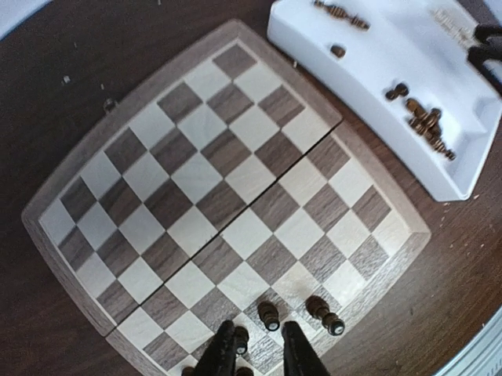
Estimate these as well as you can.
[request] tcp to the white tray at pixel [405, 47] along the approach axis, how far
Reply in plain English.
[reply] The white tray at pixel [405, 47]: 246 millimeters.
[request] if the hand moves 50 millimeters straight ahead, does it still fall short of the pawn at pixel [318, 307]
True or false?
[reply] True
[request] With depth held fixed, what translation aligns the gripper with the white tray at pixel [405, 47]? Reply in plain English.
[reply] Shift 177 millimeters right and 148 millimeters up.
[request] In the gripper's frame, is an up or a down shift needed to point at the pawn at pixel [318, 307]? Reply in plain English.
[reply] Move the gripper down.
